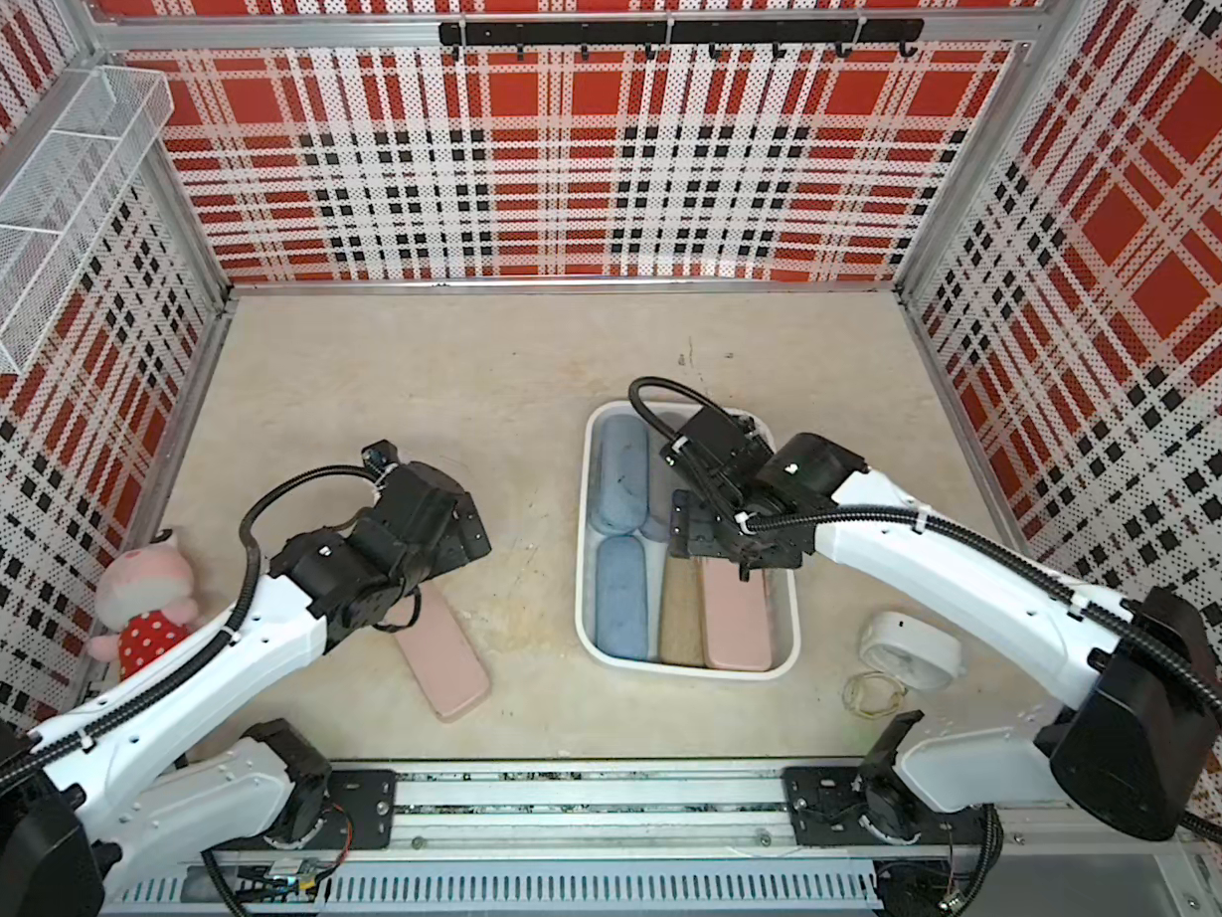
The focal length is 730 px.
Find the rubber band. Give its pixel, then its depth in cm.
(898, 691), 81.4 cm
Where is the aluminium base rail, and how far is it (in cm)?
(785, 825), 74.3 cm
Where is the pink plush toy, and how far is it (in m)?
(134, 584), 0.835 m
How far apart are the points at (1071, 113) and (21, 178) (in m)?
1.21
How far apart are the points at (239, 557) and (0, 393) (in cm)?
33.0
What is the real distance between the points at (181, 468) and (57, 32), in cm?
57.2
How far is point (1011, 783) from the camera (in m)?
0.54
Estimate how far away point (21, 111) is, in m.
0.81
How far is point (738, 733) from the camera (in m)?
0.81
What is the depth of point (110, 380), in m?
0.98
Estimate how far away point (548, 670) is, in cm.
84.6
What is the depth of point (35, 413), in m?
0.83
